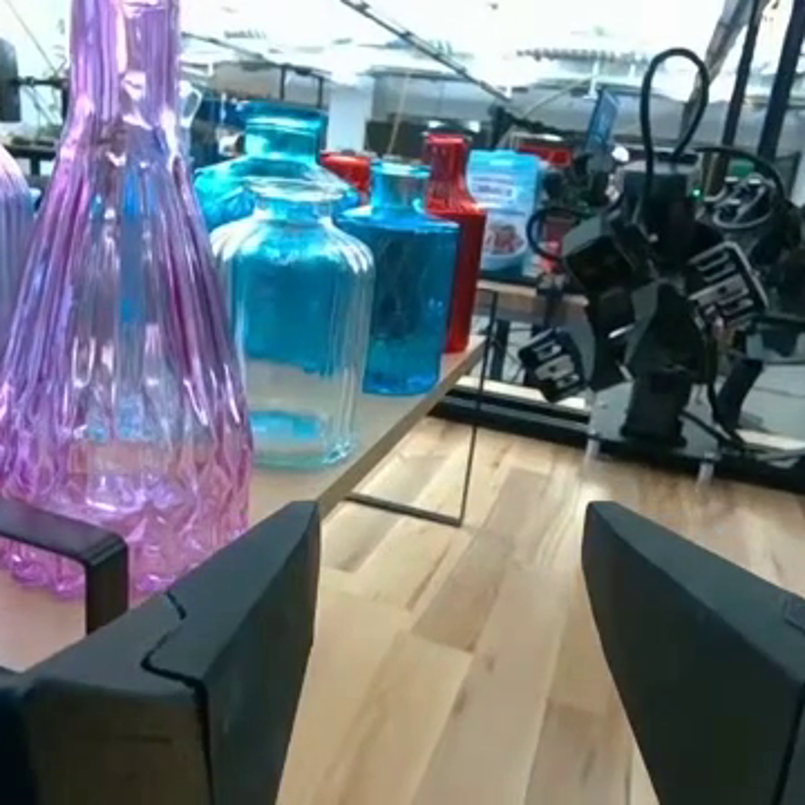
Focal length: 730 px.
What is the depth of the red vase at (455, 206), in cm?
43.4
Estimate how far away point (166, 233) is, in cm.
16.4
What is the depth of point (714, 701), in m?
0.072
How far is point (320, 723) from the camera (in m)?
0.341
